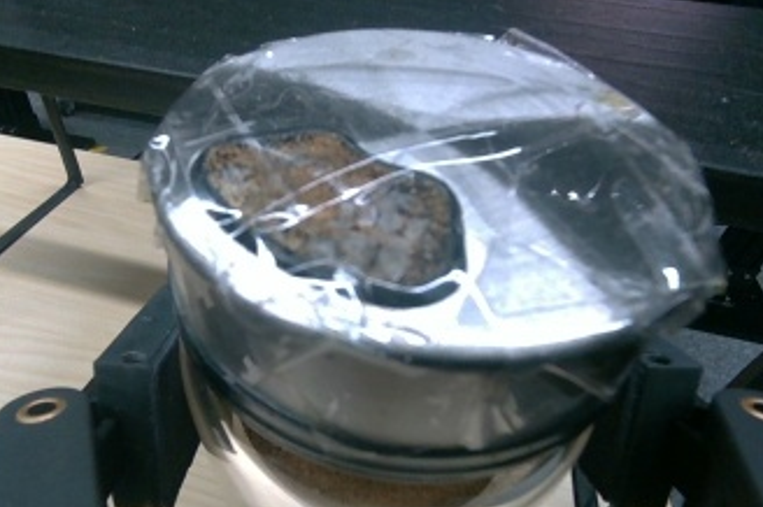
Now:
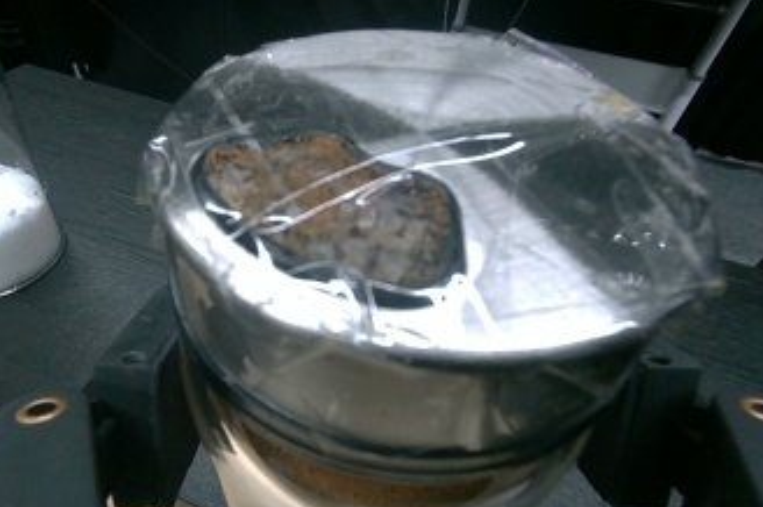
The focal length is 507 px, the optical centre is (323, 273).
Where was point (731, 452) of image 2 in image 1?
on the gripper
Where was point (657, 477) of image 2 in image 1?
on the gripper
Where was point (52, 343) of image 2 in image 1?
[9, 17]
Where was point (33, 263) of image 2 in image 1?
out of view
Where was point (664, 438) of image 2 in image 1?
on the gripper
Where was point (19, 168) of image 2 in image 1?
out of view
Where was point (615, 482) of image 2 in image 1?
on the gripper
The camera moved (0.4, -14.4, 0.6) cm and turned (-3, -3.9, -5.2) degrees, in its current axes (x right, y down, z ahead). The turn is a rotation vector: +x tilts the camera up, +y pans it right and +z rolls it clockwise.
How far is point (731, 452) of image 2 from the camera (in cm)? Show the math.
Same point in image 1: it moves with the camera, so can't triangulate
Depth by eye ≈ 6.0 cm
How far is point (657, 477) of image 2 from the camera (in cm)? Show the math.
Same point in image 1: it moves with the camera, so can't triangulate
Depth by eye ≈ 7.5 cm
